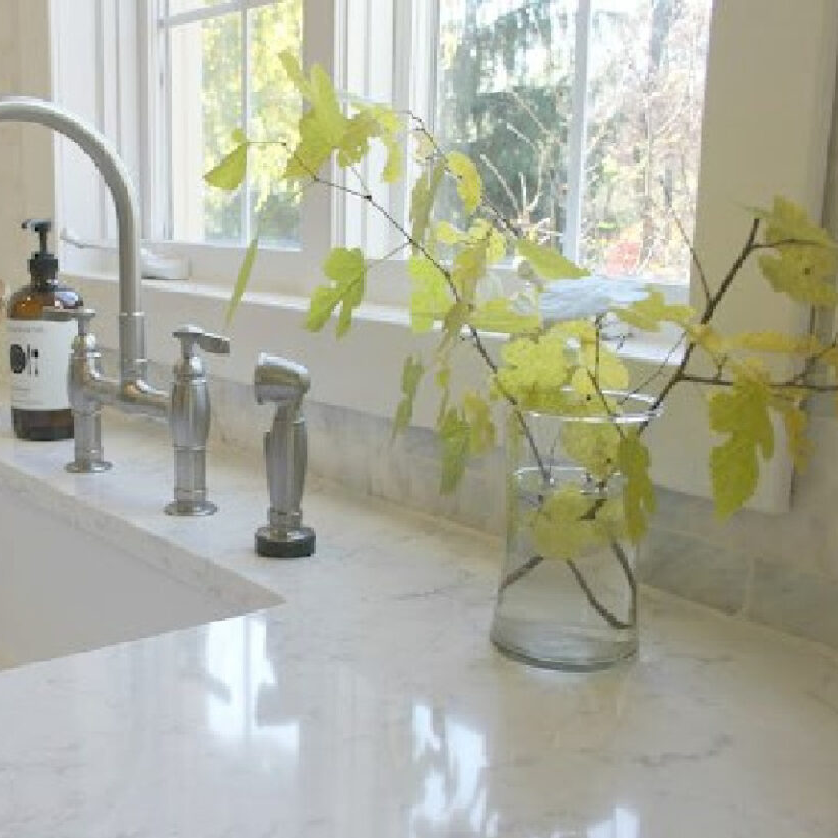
(1) What's the real length of the amber glass soap dispenser, longest dimension?
Solution: 0.21 meters
(2) Give me a length estimate for the clear glass vase.
Solution: 0.17 meters
(3) If I'm looking through this camera, how far away is the window sill?
Solution: 1.57 meters
